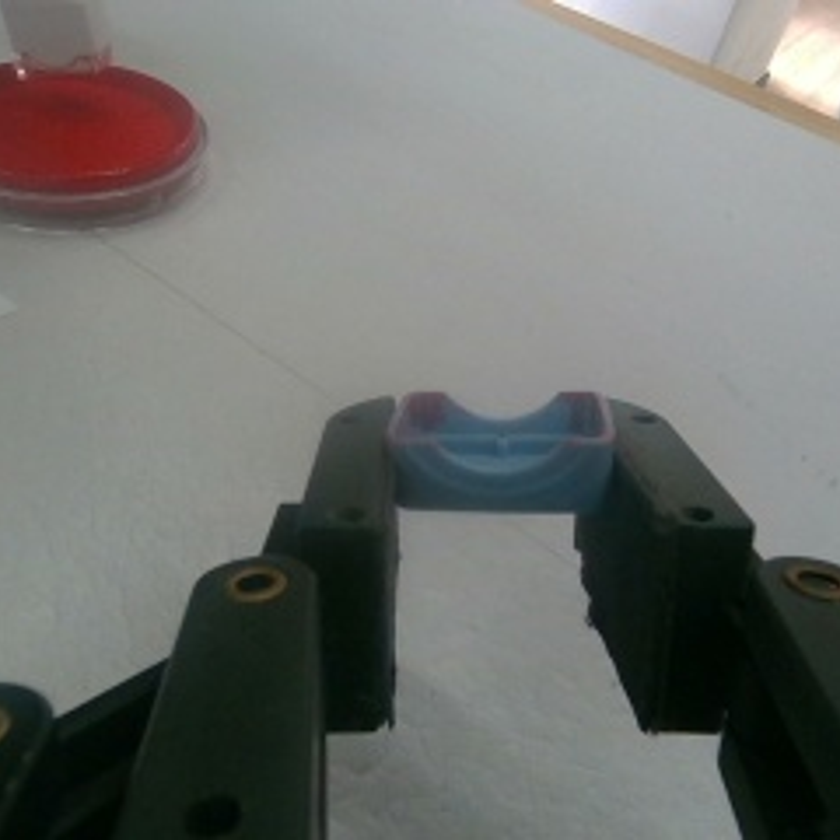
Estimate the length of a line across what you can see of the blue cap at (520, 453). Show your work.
Actual size ≈ 2.2 cm
Endpoints: (393, 453), (610, 453)
Size in pixels = 610 - 393 = 217 px
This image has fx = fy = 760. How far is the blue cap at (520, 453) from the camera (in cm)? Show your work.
Depth = focal length * actual size / size in pixels = 760 * 2.2 / 217 = 7.7 cm
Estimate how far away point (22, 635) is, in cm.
12.9
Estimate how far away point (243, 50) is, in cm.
30.7
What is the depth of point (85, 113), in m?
0.229
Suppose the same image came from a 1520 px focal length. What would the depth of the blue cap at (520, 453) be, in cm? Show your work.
Depth = focal length * actual size / size in pixels = 1520 * 2.2 / 217 = 15.4 cm
